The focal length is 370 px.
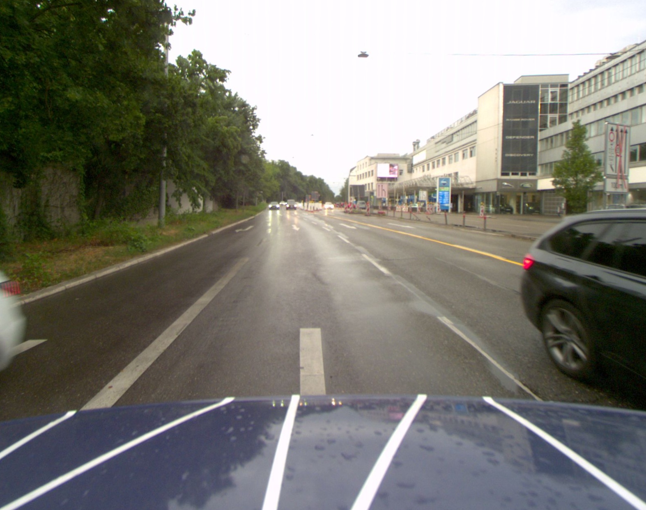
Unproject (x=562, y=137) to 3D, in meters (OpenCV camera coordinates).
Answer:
(30.68, -15.26, 48.97)

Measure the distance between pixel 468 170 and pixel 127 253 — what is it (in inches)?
2622

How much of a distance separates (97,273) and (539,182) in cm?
5922

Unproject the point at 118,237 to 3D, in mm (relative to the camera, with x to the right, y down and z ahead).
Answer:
(-6742, -590, 11840)

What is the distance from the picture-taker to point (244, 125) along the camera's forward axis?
127ft

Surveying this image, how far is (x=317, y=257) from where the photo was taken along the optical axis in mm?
11387

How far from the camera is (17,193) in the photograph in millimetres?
11304

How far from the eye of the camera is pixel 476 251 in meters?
12.1

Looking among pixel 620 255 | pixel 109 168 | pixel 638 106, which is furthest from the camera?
pixel 638 106

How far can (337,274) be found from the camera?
8.83 m

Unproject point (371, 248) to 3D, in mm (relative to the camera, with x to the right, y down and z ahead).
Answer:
(1615, -258, 13001)

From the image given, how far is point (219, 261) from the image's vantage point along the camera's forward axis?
11.0 m

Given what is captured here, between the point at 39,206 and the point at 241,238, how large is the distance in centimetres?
822

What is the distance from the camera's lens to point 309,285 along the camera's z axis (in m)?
7.70

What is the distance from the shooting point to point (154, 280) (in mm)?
8611

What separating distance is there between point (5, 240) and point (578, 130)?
155ft

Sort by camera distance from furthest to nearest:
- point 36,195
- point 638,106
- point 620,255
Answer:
point 638,106, point 36,195, point 620,255

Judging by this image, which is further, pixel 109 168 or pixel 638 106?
pixel 638 106

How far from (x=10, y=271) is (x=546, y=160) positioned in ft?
196

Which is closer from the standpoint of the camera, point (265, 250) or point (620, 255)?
point (620, 255)

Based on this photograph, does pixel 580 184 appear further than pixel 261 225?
Yes

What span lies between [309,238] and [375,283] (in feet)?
29.9

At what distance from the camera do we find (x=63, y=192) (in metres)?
12.4
